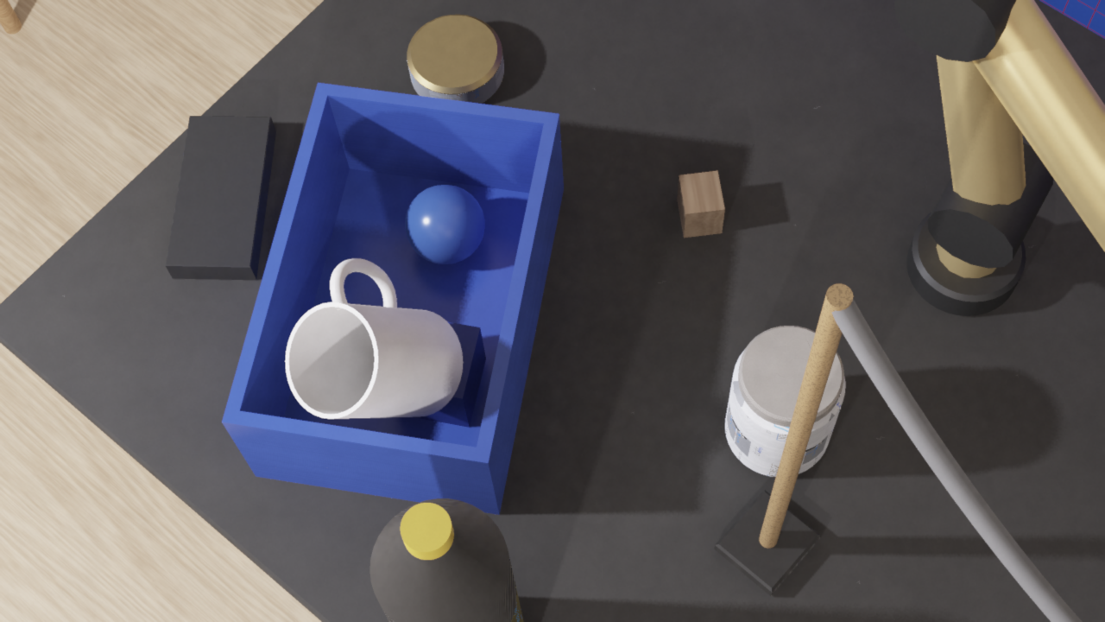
camera range gap the ball @ x=445, y=224 over the bottle @ x=444, y=566	14 inches
closest between the can @ x=456, y=60 and the mug @ x=347, y=355	the mug
d_depth(point x=332, y=187, point x=380, y=437)	7 inches
more distant of point x=345, y=51 / point x=389, y=296	point x=345, y=51
point x=254, y=435 depth (from camera)	46 inches
depth at point x=474, y=493	47 inches
